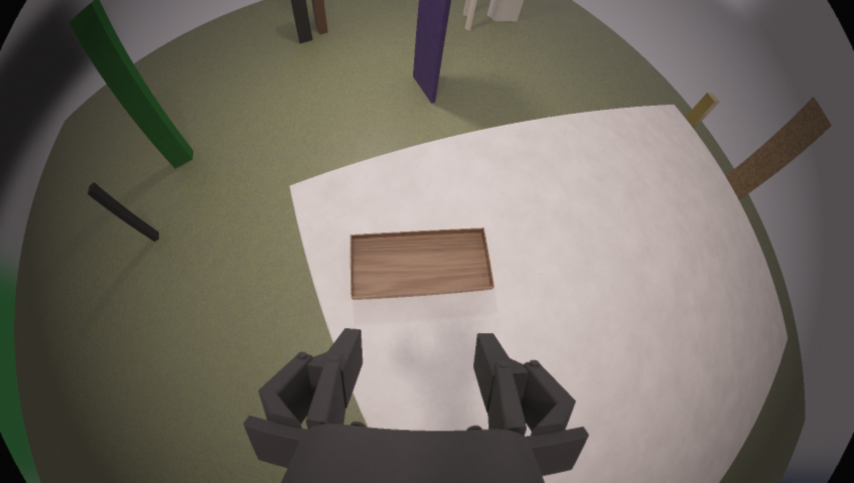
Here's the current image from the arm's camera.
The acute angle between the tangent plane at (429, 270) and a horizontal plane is 0 degrees.
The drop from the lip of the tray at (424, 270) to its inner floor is 1.4 cm.
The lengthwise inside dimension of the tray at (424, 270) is 20.7 cm.
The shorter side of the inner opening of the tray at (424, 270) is 9.5 cm.
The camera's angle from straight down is 23 degrees.
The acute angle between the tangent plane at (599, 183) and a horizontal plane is 0 degrees.
